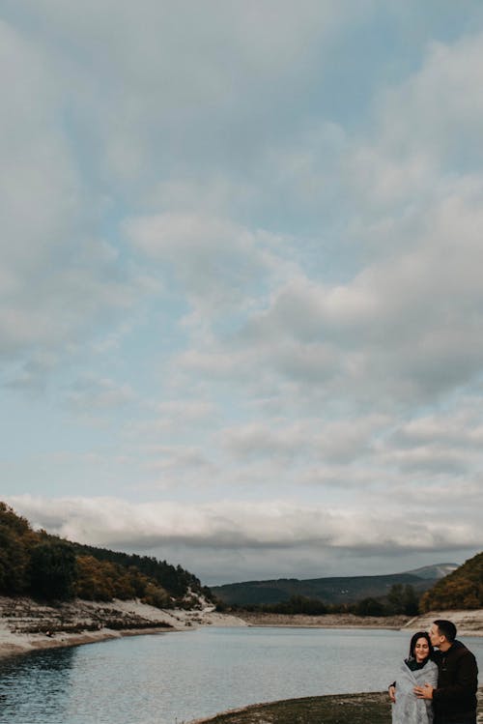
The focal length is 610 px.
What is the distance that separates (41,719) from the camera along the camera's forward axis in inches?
1286

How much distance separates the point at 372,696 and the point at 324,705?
6089 millimetres

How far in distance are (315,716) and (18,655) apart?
4580 cm

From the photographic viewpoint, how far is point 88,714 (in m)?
35.2

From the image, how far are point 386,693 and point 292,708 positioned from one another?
10.6 meters

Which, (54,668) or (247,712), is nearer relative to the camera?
(247,712)

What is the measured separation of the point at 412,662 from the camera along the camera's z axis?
39.9 feet

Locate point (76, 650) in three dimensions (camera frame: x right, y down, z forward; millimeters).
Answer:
(-21103, 36883, 78438)

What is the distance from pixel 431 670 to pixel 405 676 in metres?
0.61

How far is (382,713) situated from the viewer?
31172mm

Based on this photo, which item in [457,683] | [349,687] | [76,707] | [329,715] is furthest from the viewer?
[349,687]

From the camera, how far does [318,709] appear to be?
1298 inches

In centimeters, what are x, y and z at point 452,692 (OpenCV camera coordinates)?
(398, 624, 1155)

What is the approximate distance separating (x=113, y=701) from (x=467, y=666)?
35.6 metres

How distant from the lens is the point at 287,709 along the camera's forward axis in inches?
1314

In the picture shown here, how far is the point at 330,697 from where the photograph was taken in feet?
127

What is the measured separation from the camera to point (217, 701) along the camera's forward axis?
41812 millimetres

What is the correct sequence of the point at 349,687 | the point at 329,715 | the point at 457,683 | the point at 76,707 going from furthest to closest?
the point at 349,687 → the point at 76,707 → the point at 329,715 → the point at 457,683

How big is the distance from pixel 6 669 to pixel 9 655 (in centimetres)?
1356

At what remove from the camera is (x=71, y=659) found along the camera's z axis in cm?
6494

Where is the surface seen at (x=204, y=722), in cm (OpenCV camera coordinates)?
(-183, 1778, 3020)

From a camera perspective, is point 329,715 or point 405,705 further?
point 329,715
